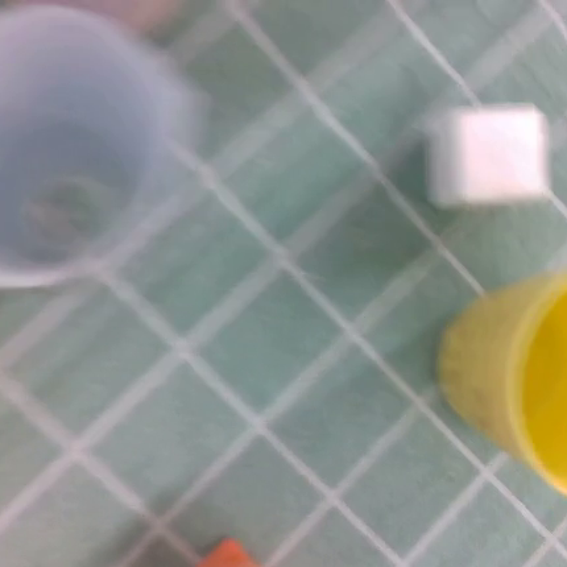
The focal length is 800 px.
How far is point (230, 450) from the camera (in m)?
0.300
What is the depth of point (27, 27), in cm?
17.1
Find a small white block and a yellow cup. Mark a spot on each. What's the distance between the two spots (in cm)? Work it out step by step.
Small white block: pixel (488, 157), depth ≈ 30.3 cm
Yellow cup: pixel (508, 398), depth ≈ 24.1 cm
Difference in the image plane ≈ 8.6 cm
Depth difference = 30.3 - 24.1 = 6.2 cm
Total distance = √(difference in the image plane² + depth difference²) = √(8.6² + 6.2²) = 10.6 cm
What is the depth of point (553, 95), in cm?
34.6
